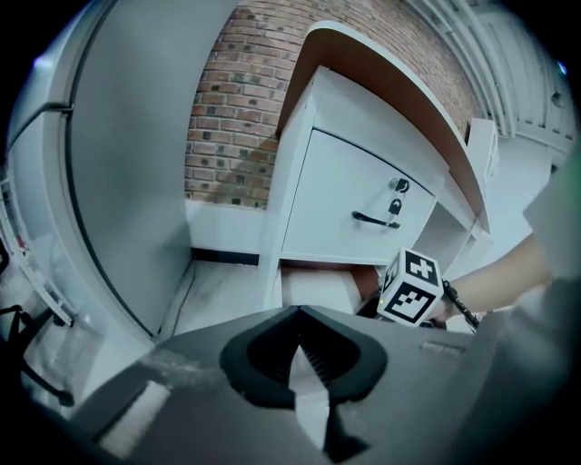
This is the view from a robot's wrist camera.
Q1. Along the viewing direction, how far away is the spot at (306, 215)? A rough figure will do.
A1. 19 centimetres

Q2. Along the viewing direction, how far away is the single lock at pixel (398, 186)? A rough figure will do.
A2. 18 centimetres

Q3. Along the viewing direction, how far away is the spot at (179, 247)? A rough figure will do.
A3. 53 centimetres

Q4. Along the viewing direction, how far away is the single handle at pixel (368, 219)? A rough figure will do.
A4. 20 centimetres

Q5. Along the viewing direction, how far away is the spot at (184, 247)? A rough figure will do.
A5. 59 centimetres

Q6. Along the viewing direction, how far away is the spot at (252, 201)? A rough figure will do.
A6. 68 centimetres

